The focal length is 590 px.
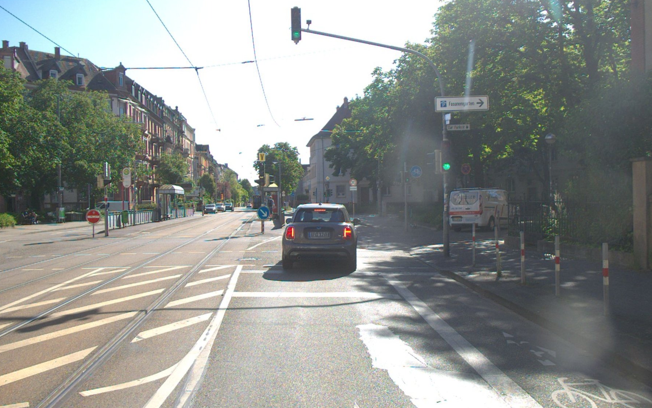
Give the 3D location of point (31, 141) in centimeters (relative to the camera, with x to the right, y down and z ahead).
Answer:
(-2107, -430, 4212)

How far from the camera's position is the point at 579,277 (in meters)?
10.7

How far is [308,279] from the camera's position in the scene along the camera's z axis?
11682 mm

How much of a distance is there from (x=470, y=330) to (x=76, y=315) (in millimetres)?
5206

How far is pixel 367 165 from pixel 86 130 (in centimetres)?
2899

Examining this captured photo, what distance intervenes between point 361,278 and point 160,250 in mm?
9213

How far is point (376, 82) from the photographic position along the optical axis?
1447 inches

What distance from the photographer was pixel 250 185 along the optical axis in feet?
93.2

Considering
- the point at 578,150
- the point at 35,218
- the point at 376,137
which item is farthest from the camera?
the point at 35,218

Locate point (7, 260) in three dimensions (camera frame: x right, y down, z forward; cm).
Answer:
(-935, 157, 1725)

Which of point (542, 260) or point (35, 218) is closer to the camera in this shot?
point (542, 260)

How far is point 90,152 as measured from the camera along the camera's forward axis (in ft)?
178

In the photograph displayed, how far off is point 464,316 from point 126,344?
176 inches

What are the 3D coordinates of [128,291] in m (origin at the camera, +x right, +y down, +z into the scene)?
(-3.39, 1.44, 10.13)

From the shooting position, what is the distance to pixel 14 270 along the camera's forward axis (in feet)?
45.8

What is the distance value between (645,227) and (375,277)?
5.28 meters

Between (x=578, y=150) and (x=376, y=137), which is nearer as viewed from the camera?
(x=578, y=150)

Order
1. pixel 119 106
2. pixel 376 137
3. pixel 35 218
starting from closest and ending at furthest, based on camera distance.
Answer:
pixel 376 137 < pixel 35 218 < pixel 119 106

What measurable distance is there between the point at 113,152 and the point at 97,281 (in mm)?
55005

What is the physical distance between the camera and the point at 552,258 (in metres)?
14.0

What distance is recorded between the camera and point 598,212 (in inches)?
531

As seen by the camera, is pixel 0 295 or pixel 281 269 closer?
pixel 0 295

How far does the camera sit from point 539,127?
4125cm
